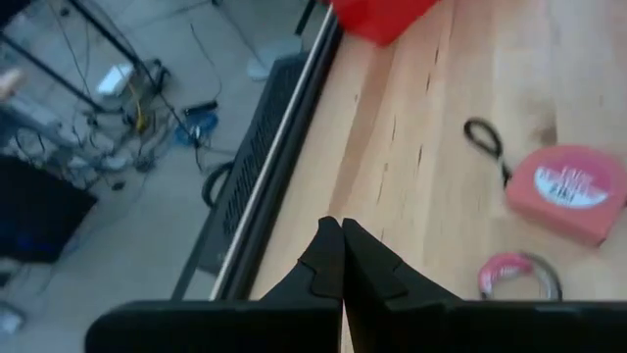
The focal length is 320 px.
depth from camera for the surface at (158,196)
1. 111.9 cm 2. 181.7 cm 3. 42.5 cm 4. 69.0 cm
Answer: 2
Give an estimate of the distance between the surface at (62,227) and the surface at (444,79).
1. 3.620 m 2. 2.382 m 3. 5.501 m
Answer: 2
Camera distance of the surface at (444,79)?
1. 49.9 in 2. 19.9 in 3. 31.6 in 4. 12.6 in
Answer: 4
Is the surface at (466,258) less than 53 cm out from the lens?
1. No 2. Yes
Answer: 2
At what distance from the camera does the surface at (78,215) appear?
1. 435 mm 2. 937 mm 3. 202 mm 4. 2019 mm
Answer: 4
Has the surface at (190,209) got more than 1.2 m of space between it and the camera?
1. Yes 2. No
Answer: 1
